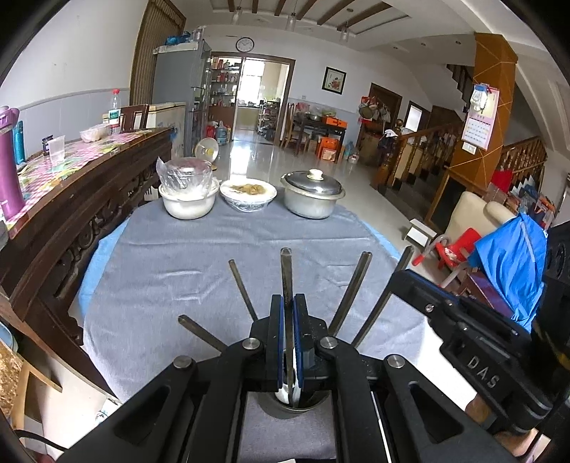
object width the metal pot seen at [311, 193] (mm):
199
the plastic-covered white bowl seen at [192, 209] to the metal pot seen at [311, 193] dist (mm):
353
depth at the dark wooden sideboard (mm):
474
